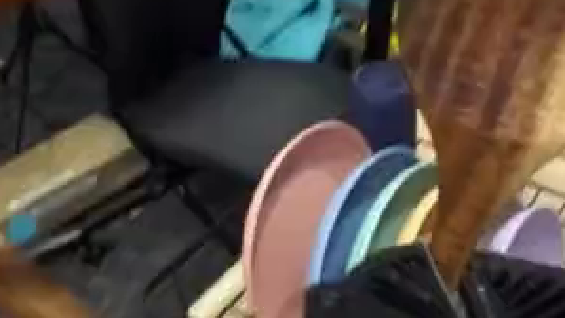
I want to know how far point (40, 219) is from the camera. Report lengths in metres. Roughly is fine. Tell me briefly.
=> From where the picture was taken, point (40, 219) is about 1.9 m away.
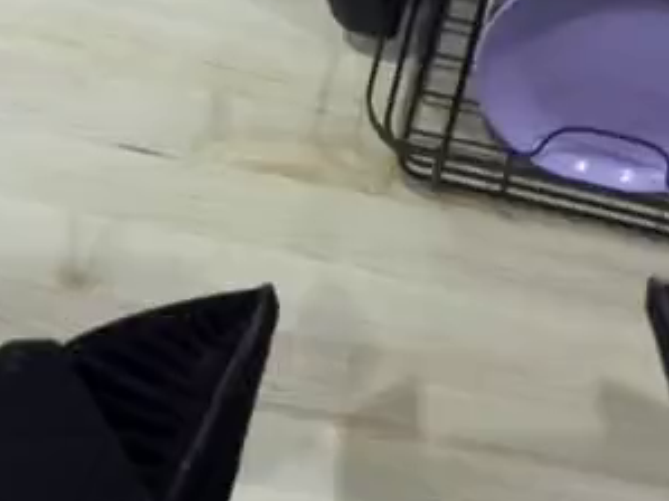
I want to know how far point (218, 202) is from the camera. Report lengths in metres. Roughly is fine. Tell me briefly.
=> From where the picture was taken, point (218, 202) is about 0.5 m away.
